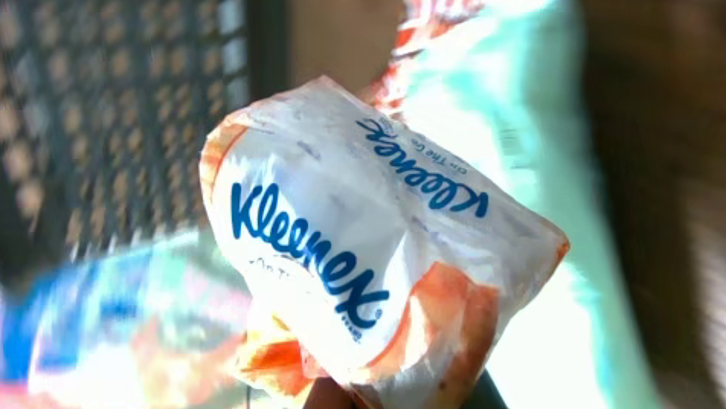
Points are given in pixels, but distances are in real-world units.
The estimated distance from pixel (x=557, y=365) to pixel (x=623, y=191) is five centimetres.
The real-world distance between pixel (x=179, y=103) and pixel (x=224, y=61) is approximately five centimetres.
Pixel (x=346, y=316) lies at roughly six centimetres from the camera.
In the real scene, pixel (x=180, y=52) and pixel (x=346, y=316) are separated by forty-two centimetres, point to point.
